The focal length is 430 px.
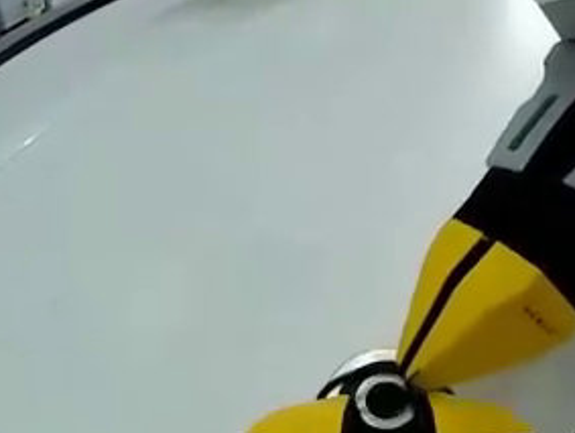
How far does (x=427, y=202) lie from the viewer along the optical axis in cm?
21.1

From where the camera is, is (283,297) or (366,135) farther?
(366,135)

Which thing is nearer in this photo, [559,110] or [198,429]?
[559,110]

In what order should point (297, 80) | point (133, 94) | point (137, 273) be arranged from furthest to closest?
point (133, 94) → point (297, 80) → point (137, 273)

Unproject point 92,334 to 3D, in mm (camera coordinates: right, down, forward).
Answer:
(-100, 56, 193)

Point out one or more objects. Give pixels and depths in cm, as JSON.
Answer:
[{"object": "metal wheel", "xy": [376, 419], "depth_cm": 11.8}]

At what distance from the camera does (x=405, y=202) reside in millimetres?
215

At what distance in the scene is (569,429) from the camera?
11.2cm

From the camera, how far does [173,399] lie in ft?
0.53

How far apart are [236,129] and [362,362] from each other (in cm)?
21.1

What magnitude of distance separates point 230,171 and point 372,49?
0.20 metres

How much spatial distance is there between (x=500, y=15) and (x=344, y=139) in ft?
1.02

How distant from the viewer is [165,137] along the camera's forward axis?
1.048 feet

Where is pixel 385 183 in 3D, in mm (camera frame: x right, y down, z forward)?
(53, -18, 229)

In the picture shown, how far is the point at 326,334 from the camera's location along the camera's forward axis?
6.61 inches

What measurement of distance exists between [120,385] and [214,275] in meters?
0.07

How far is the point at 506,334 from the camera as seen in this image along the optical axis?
91 millimetres

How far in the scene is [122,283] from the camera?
214 mm
